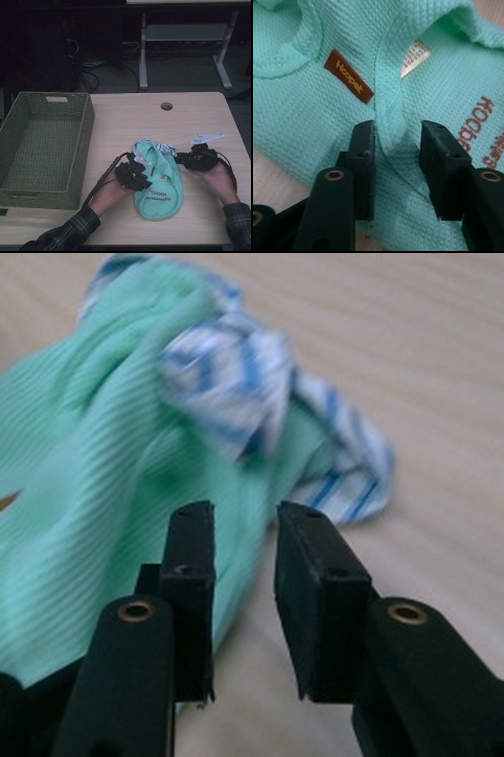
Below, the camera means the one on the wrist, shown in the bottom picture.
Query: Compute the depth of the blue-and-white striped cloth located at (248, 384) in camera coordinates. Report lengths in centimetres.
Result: About 12.1 cm
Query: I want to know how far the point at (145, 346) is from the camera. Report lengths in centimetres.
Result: About 12.1 cm
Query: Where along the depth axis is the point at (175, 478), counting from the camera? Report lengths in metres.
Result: About 0.133 m
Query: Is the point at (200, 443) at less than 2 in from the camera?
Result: No
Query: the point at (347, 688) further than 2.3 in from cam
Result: Yes
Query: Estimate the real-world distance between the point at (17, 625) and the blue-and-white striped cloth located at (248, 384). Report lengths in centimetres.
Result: About 8.1 cm
